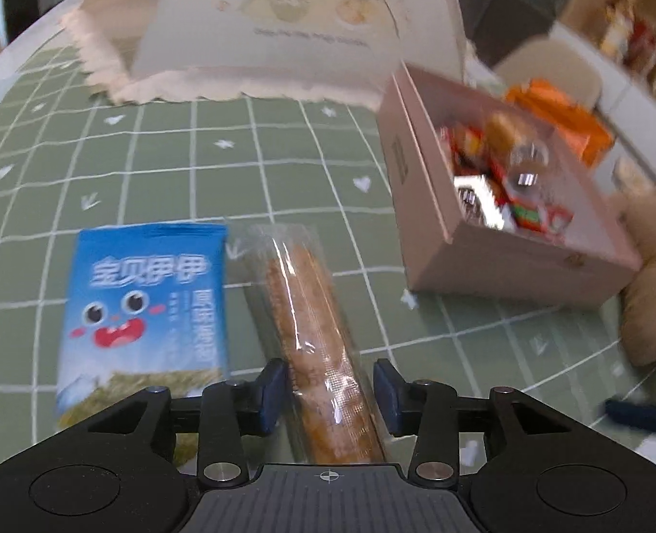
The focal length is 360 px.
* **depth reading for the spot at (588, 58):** 85.5 cm
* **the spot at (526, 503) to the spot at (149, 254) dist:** 18.8 cm
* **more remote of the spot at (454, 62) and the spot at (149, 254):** The spot at (454, 62)
